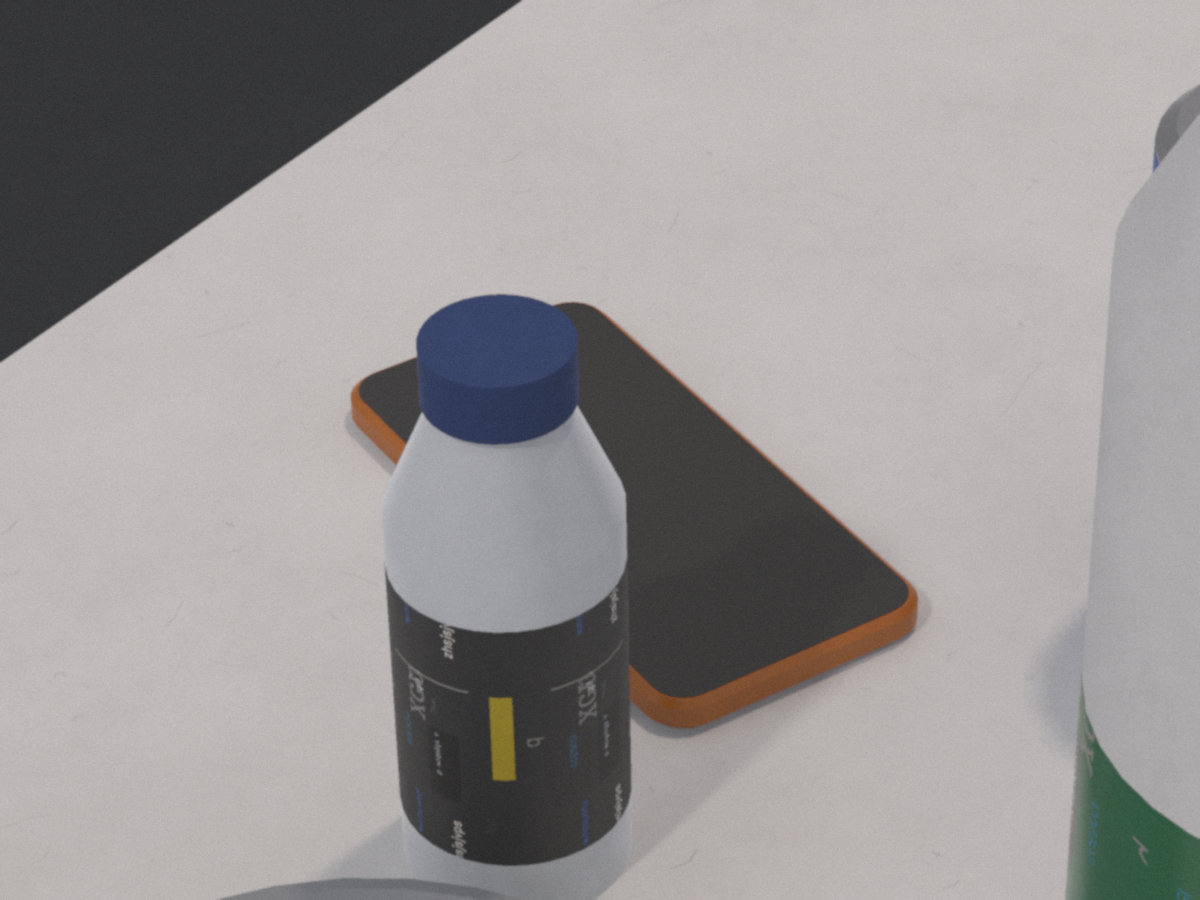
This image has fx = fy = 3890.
**Question:** the camera and the bottle at column 508, row 613 more than 0.6 m apart? Answer in JSON.
**Answer:** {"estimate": true}

**Question:** what is distance of pixel column 393, row 439 to the camera
Report lengths in m. Answer in JSON.
**Answer:** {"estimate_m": 0.894}

**Question:** Checking: how far is pixel column 506, row 842 from my camera right now, in m? Answer in JSON.
**Answer:** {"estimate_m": 0.764}

**Question:** From the camera's point of view, which is nearer: pixel column 1180, row 185 or pixel column 1063, row 819? Answer in JSON.
**Answer:** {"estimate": "pixel column 1180, row 185"}

**Question:** How far back from the lens is pixel column 8, row 194, in m? Answer in JSON.
**Answer:** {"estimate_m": 2.704}

**Question:** What's the camera's distance to pixel column 354, row 669, in m? Answer in JSON.
**Answer:** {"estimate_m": 0.840}

